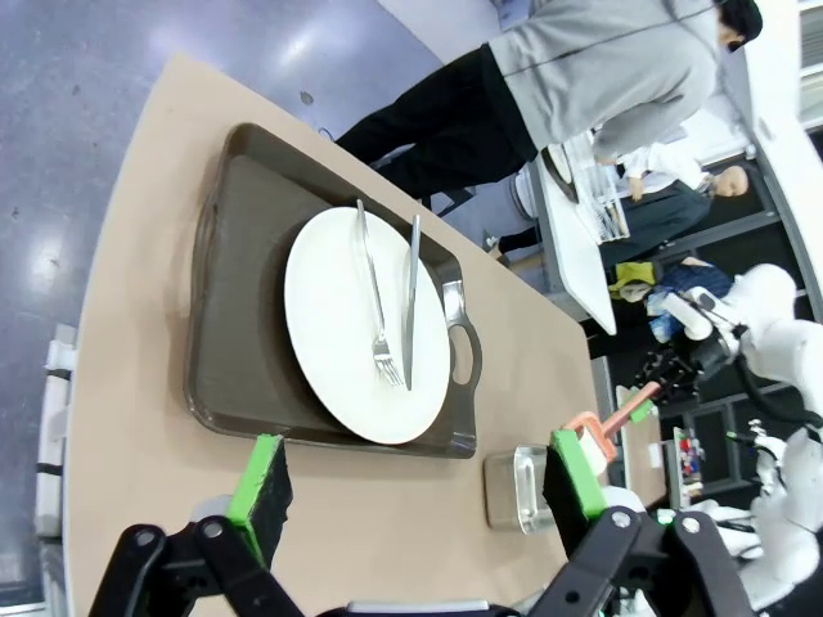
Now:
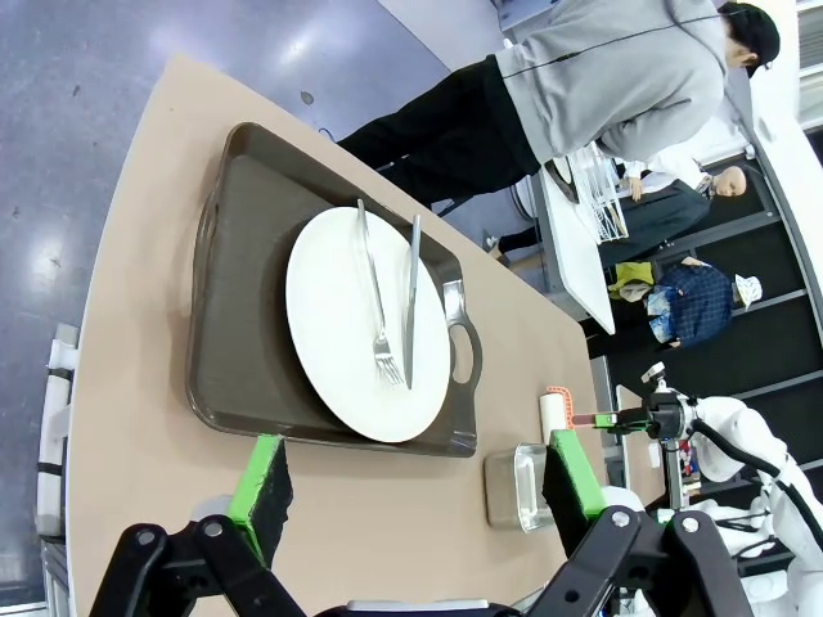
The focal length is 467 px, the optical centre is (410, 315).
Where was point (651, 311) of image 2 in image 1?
[651, 312]
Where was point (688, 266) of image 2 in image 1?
[689, 266]
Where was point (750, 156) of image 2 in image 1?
[750, 156]
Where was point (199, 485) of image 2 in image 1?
[198, 486]
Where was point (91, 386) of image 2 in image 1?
[91, 387]
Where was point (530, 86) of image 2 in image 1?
[531, 81]
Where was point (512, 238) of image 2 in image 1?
[512, 238]
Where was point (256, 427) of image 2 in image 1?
[255, 428]
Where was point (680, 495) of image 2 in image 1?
[681, 496]
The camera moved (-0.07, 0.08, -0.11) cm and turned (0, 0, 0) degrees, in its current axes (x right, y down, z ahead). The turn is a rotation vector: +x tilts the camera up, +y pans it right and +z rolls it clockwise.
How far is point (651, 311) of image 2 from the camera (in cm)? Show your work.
In image 1: (651, 312)
Lens distortion: too large to triangulate
Depth ~ 308.4 cm
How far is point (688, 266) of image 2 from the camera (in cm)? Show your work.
In image 1: (689, 266)
Lens distortion: too large to triangulate
Depth ~ 296.0 cm
